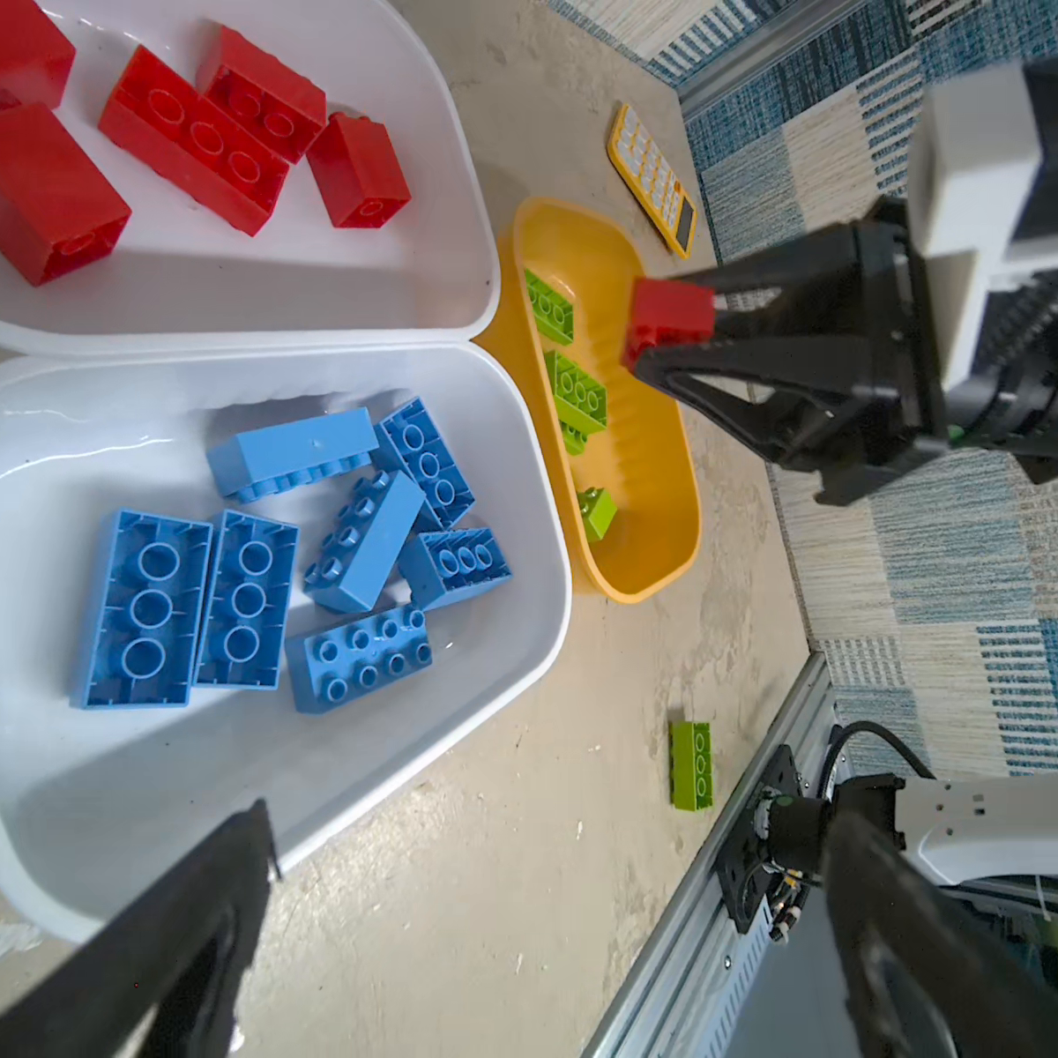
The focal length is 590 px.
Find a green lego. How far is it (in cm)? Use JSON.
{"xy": [691, 736], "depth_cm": 48.9}
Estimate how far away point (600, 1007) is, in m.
0.390
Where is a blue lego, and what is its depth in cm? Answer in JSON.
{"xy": [151, 553], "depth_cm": 21.9}
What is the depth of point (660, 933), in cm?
45.2
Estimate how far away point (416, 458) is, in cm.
31.1
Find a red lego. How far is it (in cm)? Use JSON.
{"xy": [162, 119], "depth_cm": 23.9}
